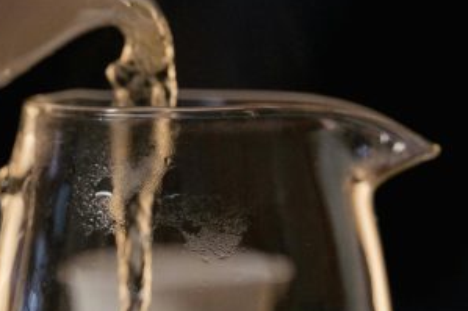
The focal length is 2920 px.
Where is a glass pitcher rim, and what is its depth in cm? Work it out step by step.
Pixel: (223, 107)
Edge pixels: (27, 100), (434, 144)
Span in pixels = √((434 − 27)² + (144 − 100)²) = 409 px
True span ≈ 7.2 cm
Distance from the camera = focal length × true span ÷ span in pixels = 2920 × 7.2 ÷ 409 = 51.4 cm
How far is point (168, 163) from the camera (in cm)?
49.6
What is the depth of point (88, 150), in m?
0.504
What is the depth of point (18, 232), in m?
0.516
